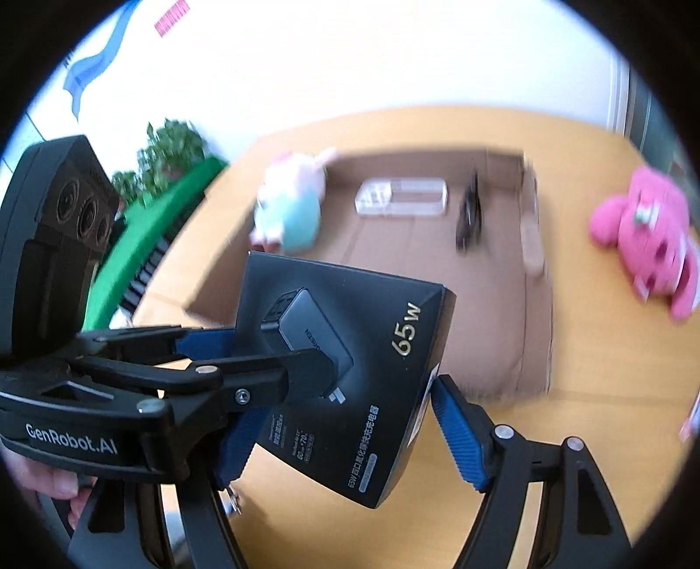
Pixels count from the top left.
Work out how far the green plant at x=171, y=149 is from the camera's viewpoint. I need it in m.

0.903 meters.

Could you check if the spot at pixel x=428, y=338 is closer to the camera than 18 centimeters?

Yes.

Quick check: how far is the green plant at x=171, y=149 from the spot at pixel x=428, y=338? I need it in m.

1.378 meters.

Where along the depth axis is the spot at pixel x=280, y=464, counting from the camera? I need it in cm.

28.1 centimeters.

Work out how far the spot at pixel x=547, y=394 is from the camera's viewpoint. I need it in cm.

22.3 centimeters.

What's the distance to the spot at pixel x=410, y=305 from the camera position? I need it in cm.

9.9 centimeters.

